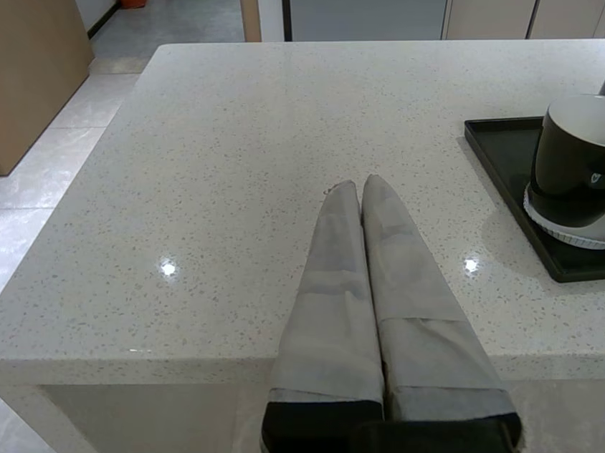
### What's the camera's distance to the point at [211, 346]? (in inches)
13.7

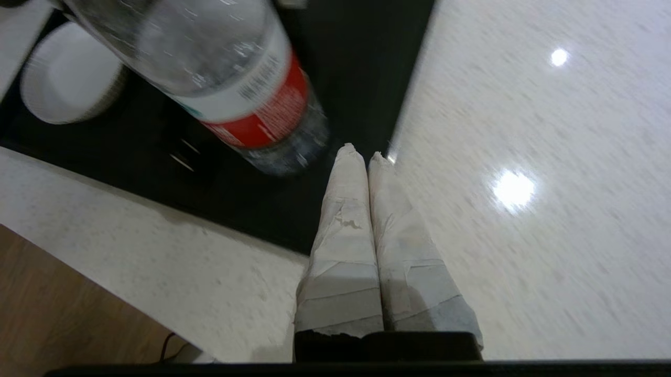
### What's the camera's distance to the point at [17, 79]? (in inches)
13.6

